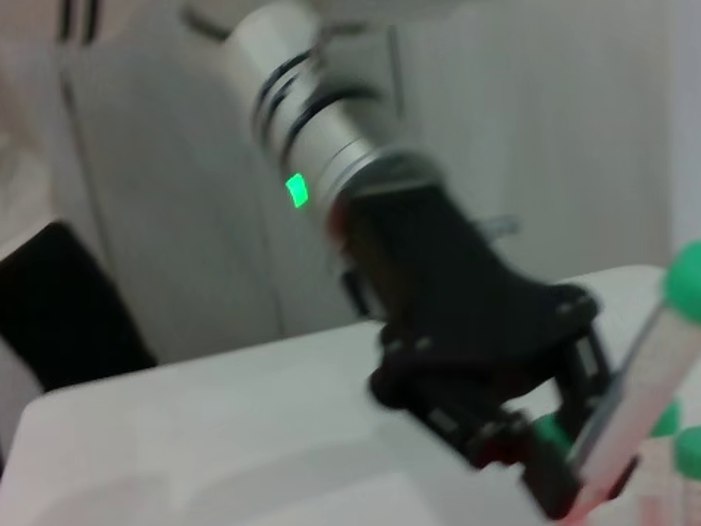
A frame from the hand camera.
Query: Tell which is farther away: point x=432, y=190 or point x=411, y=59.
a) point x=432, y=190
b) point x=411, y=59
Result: b
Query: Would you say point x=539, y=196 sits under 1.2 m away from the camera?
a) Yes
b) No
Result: b
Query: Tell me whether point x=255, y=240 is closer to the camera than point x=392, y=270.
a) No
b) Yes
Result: a
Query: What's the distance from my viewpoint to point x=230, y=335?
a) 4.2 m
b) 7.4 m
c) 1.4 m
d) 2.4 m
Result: d
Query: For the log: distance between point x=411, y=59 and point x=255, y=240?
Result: 0.7 m
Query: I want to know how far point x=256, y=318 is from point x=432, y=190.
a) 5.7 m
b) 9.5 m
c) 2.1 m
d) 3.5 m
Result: c
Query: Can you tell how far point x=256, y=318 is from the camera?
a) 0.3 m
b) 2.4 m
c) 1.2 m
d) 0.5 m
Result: b
